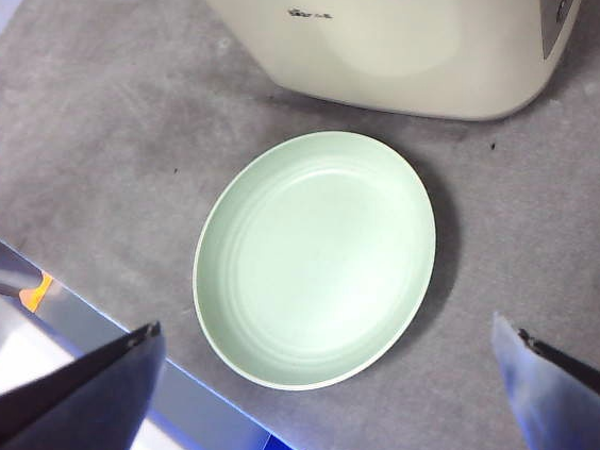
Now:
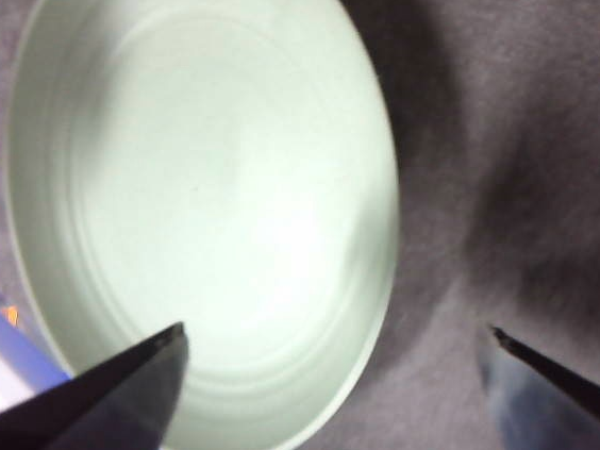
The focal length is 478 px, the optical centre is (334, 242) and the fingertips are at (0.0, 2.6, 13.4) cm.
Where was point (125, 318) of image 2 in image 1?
[248, 326]
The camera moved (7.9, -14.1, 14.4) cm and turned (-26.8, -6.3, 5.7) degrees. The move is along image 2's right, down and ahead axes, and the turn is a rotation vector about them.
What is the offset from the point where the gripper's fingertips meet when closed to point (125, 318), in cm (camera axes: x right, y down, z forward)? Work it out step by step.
In image 1: (248, 326)
Lens distortion: small
With the camera's turn undone = (248, 326) rotated by (26.8, 6.3, -5.7) degrees = (298, 104)
Disparity in y = 104 - 318 = -214 px
Pixels from centre = 104 - 242 = -138 px
Depth = (focal length · move down - pixels from centre · move ahead) / disparity = (478 · (-14.1) - (-138) · 14.4) / (-214) = (-6739.8 - (-1987.2)) / (-214) = -4752.6 / (-214) = 22.2 cm
Right of the camera = (x - centre x) · depth / focal length = (125 - 334) · 22.2 / 478 = -9.7 cm
Down from the camera = (y - centre y) · depth / focal length = (318 - 242) · 22.2 / 478 = 3.5 cm
Offset = (right, down, depth) - fingertips = (-9.7, 3.5, 22.2) - (0.0, 2.6, 13.4) = (-9.7, 0.9, 8.8) cm
Between the fingers? no
